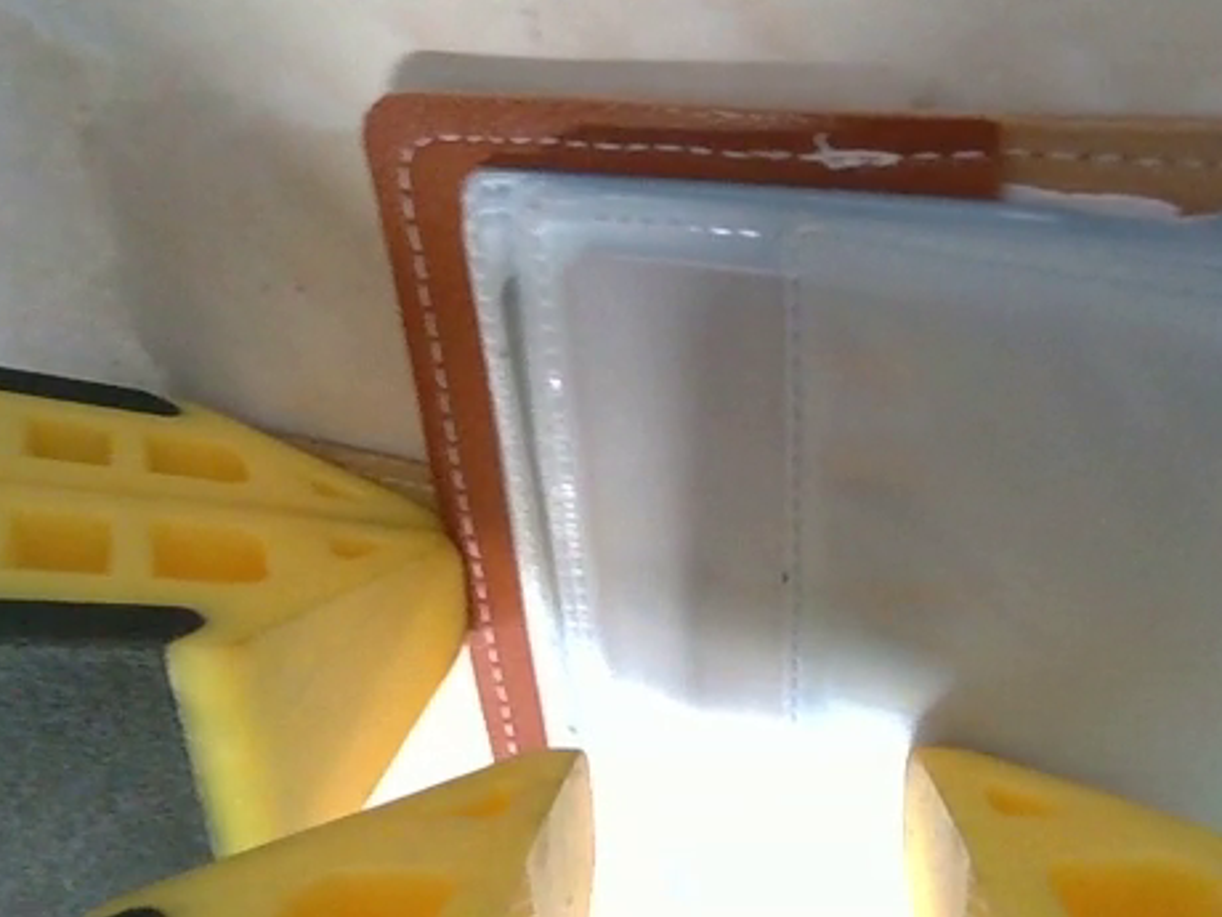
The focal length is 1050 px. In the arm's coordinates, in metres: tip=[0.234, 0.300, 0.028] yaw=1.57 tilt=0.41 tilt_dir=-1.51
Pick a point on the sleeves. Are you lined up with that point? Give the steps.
Sleeves: at (1010, 524)
Where the gripper would land: (774, 753)
Gap right in the picture: about 0.019 m
Gap up in the picture: about 0.030 m
Picture right, in the arm's axes = (cos(yaw), sin(yaw)) = (cos(1.57), sin(1.57)) = (0.001, 1.000)
Picture up, in the arm's axes = (-sin(yaw), cos(yaw)) = (-1.000, 0.001)
Move = gap right * picture right + gap up * picture up = 0.019 * (0.001, 1.000) + 0.030 * (-1.000, 0.001) = (-0.030, 0.019) m
Target = tip + move = (0.234, 0.300) + (-0.030, 0.019) = (0.204, 0.319) m
Length of the move = sqrt((-0.030)^2 + 0.019^2) = 0.036 m
Lined up (within 0.02 m)? 0.036 >= 0.02, so no
